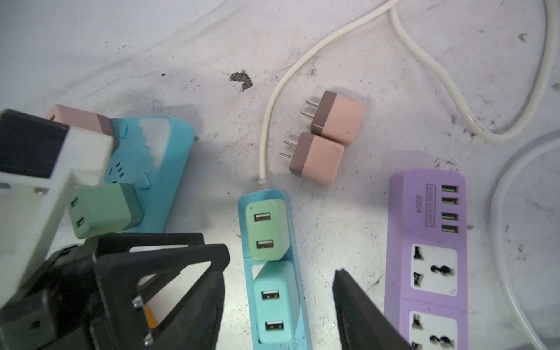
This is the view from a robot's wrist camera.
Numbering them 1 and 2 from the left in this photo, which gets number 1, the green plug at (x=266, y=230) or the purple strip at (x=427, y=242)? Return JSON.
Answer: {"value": "the green plug"}
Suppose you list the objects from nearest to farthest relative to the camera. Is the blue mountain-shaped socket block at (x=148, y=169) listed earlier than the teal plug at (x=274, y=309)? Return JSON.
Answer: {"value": "no"}
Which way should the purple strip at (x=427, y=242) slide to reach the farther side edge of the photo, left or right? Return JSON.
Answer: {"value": "left"}
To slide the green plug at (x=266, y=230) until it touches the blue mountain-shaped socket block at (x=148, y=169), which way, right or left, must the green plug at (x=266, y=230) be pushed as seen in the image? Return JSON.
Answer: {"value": "left"}
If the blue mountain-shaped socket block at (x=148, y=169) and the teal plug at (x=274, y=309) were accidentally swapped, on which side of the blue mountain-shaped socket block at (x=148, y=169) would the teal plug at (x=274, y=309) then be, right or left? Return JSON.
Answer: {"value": "left"}
